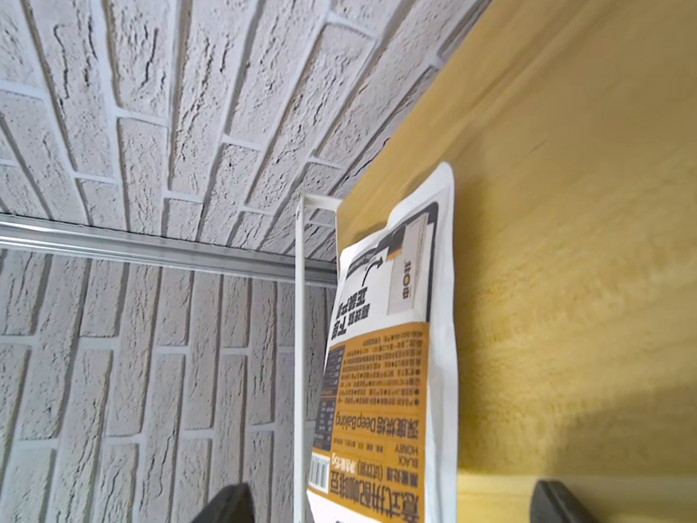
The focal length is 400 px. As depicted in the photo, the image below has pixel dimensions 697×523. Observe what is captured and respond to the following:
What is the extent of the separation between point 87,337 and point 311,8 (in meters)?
0.546

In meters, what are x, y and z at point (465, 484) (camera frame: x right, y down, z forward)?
(0.036, 0.063, 0.115)

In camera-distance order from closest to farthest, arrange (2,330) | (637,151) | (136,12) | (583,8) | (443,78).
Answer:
(637,151) → (583,8) → (443,78) → (136,12) → (2,330)

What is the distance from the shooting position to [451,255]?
122mm

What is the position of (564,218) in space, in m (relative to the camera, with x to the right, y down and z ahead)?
(0.052, -0.010, 0.093)

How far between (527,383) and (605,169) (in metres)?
0.051

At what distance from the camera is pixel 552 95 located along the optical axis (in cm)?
10.3

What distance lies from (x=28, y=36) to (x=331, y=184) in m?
0.293

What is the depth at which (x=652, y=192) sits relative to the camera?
74 millimetres

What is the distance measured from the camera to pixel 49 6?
1.022 feet

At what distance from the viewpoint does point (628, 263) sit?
0.076 m

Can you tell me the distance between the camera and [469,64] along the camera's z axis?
142mm

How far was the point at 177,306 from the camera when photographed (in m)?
0.686

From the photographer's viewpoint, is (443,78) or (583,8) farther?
(443,78)

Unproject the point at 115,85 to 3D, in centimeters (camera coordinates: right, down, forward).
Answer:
(-19.6, -13.9, 37.9)

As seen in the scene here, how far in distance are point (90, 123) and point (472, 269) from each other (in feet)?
1.425

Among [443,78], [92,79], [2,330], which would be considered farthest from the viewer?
[2,330]

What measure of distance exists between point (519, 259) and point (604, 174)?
29mm

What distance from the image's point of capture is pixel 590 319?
0.082 meters

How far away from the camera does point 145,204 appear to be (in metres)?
0.583

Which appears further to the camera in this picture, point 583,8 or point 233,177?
point 233,177

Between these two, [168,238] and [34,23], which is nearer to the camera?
[34,23]

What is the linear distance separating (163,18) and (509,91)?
0.289 metres
